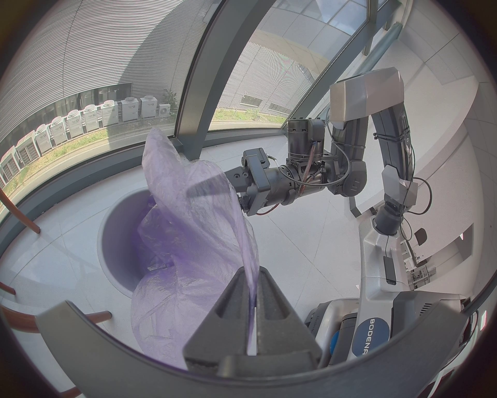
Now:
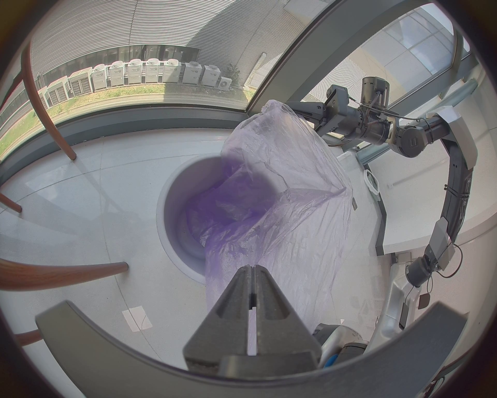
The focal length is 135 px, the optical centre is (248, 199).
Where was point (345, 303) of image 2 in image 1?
[340, 274]
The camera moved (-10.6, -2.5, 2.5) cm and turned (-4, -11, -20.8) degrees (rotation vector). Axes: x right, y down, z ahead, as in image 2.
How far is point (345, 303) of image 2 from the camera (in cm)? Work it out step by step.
Same point in image 1: (340, 274)
Lens distortion: too large to triangulate
Depth ≈ 63.4 cm
